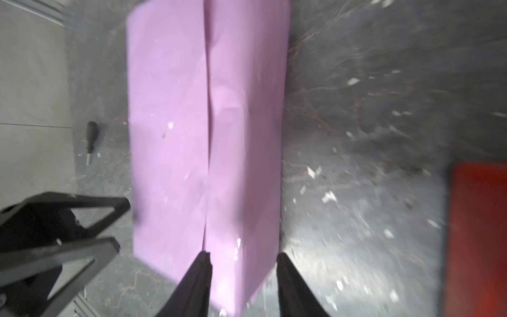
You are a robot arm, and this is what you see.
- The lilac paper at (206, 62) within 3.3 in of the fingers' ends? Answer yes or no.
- No
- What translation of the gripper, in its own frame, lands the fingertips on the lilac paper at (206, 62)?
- Left 0.8 in, up 3.5 in, forward 2.5 in
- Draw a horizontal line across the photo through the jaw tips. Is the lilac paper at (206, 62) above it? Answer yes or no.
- Yes
